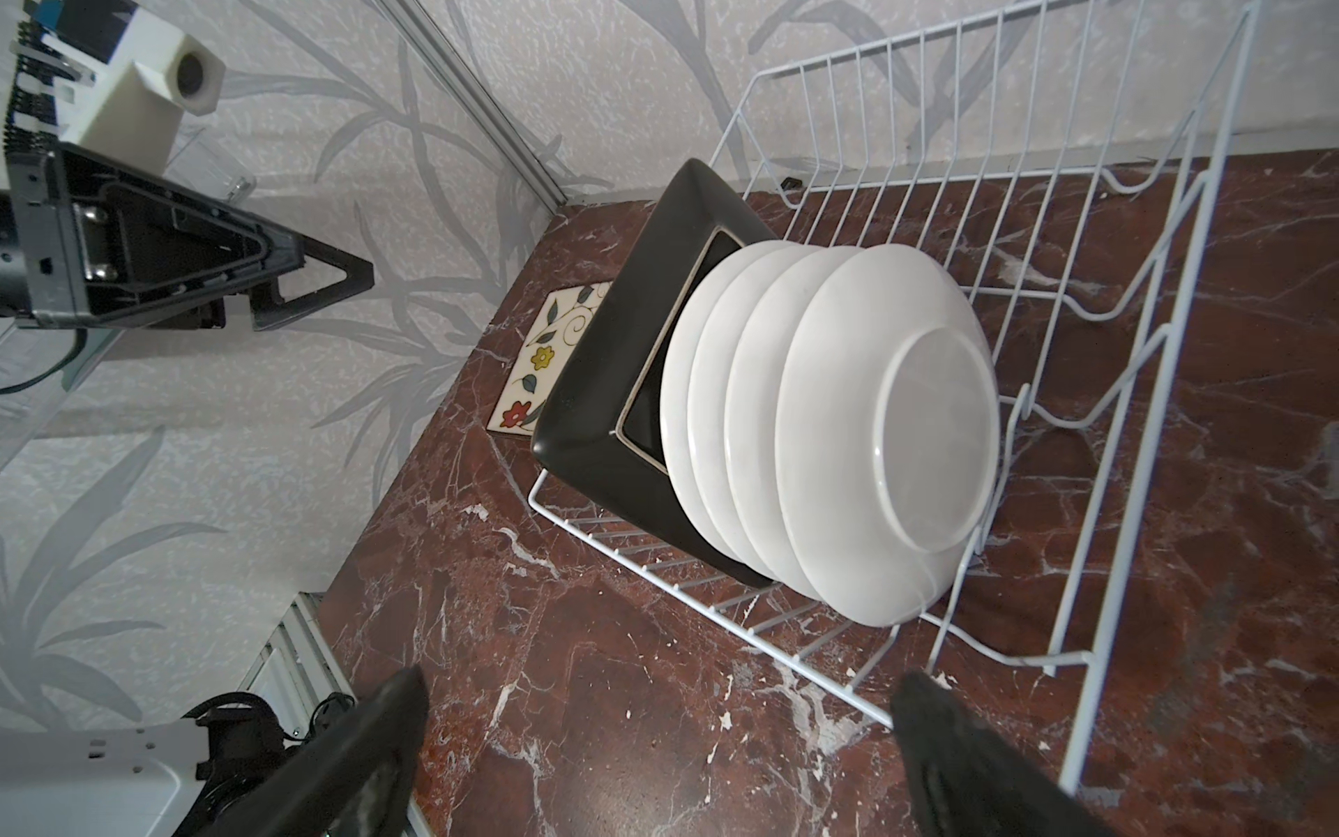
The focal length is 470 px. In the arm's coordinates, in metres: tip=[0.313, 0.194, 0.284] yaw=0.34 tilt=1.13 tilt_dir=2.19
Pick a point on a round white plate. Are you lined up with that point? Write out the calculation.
Round white plate: pixel (774, 321)
Where the gripper would land, going straight down: (870, 731)
Error right in the image ~ 0.024 m (measured in the arm's xy plane; from this camera angle, the point appears left of the landing spot)
Error up in the image ~ 0.162 m
Image right, in the arm's axes = (cos(yaw), sin(yaw)) = (cos(0.34), sin(0.34)) = (0.943, 0.333)
Image up, in the arm's axes = (-sin(yaw), cos(yaw)) = (-0.333, 0.943)
Move = error right * image right + error up * image up = 0.024 * (0.943, 0.333) + 0.162 * (-0.333, 0.943) = (-0.031, 0.161) m
Goal = tip + move = (0.313, 0.194) + (-0.031, 0.161) = (0.282, 0.355) m
Length of the move = sqrt((-0.031)**2 + 0.161**2) = 0.164 m
Lined up (within 0.02 m)? 0.164 >= 0.02, so no
